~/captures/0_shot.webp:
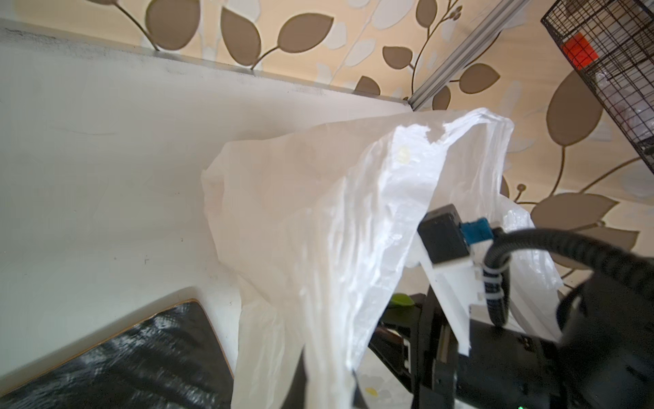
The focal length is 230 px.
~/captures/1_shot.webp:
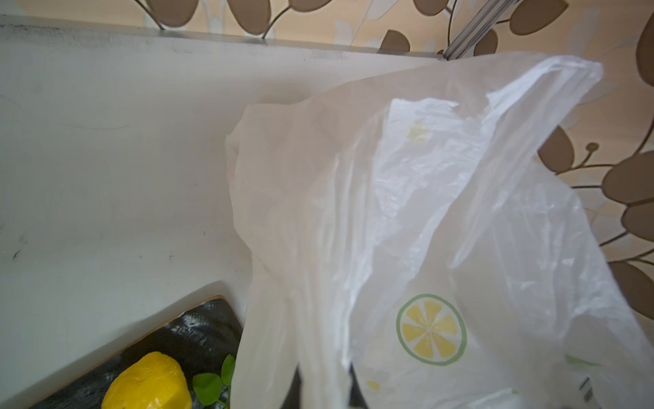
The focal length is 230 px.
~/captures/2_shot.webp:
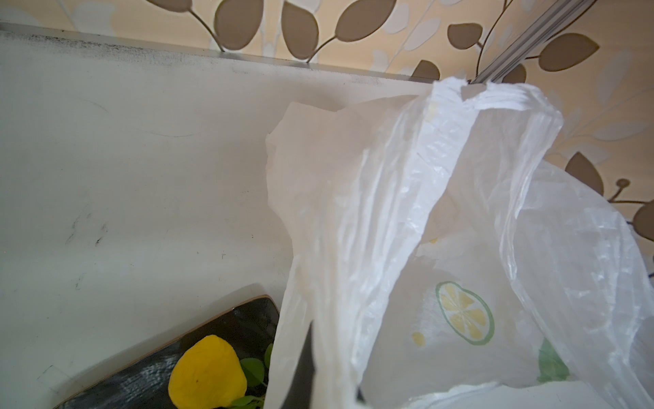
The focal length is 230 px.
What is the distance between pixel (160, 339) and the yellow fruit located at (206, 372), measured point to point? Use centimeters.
approximately 8.0 cm
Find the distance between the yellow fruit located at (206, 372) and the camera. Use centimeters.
approximately 19.8 cm
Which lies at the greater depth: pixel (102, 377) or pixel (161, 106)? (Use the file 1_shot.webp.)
pixel (161, 106)
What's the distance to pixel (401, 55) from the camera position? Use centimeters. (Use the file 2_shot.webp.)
approximately 51.3 cm
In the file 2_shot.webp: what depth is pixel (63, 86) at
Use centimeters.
approximately 28.9 cm
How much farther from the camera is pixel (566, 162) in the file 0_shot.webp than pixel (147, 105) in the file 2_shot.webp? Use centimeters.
16.5 cm
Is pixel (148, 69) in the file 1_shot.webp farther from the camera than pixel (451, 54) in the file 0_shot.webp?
no
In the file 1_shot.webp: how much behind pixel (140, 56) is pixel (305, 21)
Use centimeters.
approximately 10.5 cm
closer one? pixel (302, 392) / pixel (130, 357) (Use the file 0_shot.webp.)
pixel (302, 392)
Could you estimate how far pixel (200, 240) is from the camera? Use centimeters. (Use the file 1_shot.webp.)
approximately 27.5 cm
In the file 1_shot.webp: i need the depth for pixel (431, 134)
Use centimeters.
approximately 9.4 cm
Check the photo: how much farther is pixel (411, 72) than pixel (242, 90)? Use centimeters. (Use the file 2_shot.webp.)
approximately 18.8 cm
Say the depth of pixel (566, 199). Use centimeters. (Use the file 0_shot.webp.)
approximately 48.6 cm
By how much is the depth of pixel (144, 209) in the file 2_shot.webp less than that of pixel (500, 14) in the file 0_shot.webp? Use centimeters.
25.5 cm
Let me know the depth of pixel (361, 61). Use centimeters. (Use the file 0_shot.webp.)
approximately 54.8 cm
